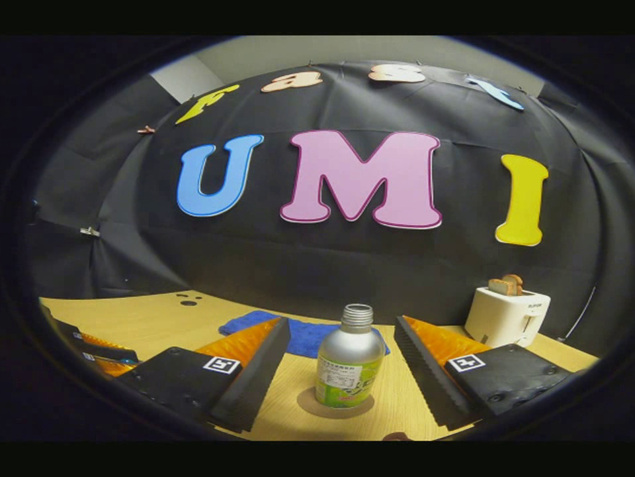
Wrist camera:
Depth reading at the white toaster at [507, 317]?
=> 24.0 centimeters
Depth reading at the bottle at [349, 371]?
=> 16.1 centimeters
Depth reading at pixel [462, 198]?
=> 39.8 centimeters
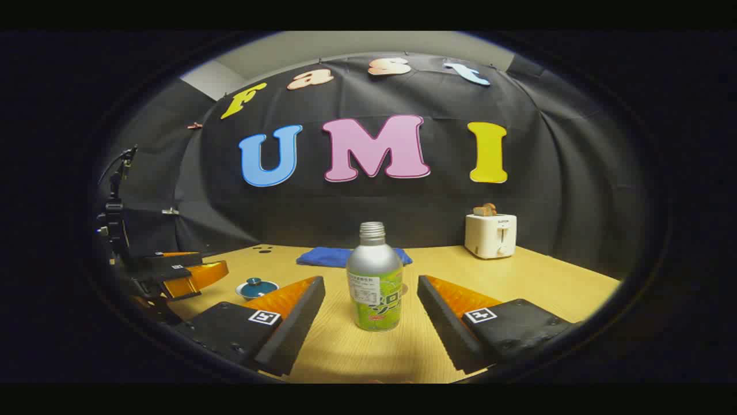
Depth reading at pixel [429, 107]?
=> 55.6 centimeters
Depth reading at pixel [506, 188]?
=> 57.1 centimeters
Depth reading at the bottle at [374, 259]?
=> 18.1 centimeters
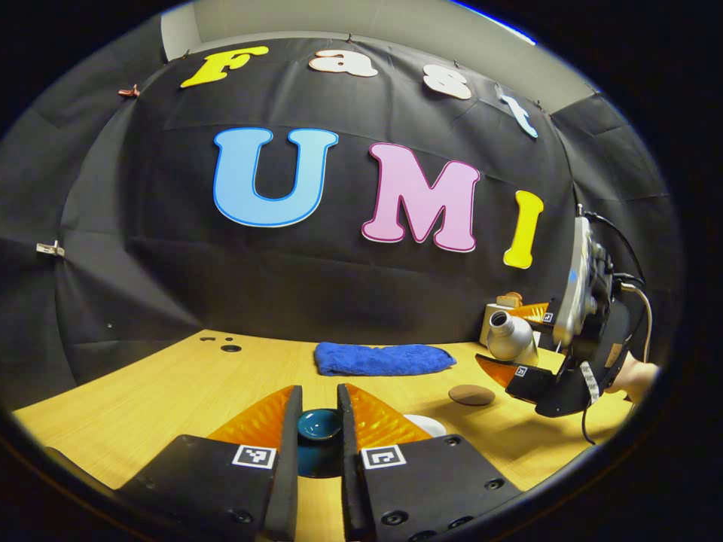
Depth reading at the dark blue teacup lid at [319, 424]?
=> 9.5 centimeters
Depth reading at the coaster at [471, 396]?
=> 36.7 centimeters
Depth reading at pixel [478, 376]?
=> 47.3 centimeters
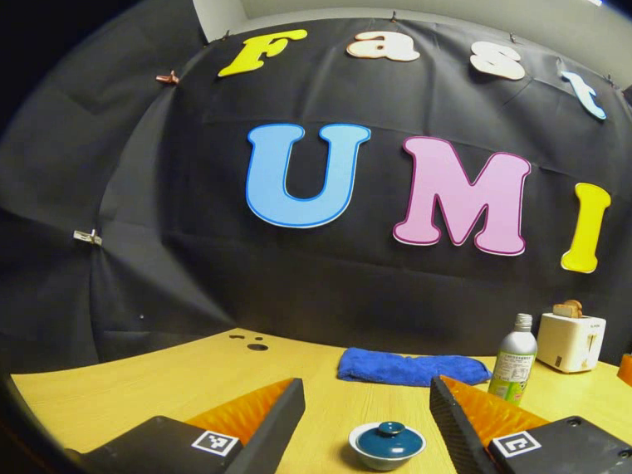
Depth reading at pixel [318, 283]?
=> 67.9 centimeters
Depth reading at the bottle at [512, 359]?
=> 25.8 centimeters
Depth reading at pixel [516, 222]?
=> 55.0 centimeters
